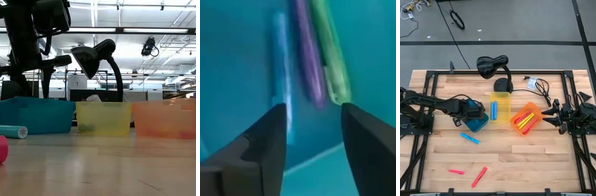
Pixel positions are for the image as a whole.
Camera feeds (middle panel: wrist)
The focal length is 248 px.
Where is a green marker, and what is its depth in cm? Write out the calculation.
Position in the image: (328, 44)
Edges: (319, 45), (339, 41)
Apparent span = √((339 − 319)² + (45 − 41)²) = 20 px
True span ≈ 1.3 cm
Depth = focal length × true span / apparent span = 248 × 1.3 / 20 = 16.1 cm
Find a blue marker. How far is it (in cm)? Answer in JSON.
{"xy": [281, 71], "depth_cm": 16.9}
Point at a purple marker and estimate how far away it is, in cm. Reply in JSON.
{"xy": [306, 40], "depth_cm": 16.3}
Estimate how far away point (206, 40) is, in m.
0.152
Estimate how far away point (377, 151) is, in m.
0.072
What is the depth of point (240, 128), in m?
0.169
